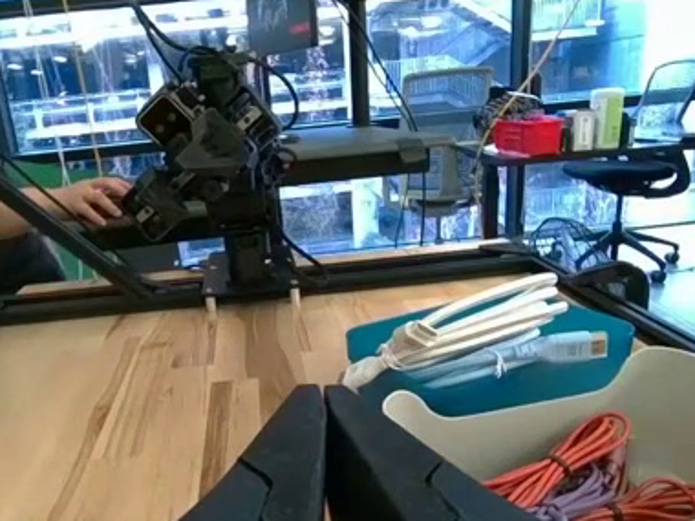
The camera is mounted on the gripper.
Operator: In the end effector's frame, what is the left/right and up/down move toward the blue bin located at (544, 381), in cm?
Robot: right 16.0 centimeters, then down 12.0 centimeters
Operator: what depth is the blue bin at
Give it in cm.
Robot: approximately 37.5 centimeters
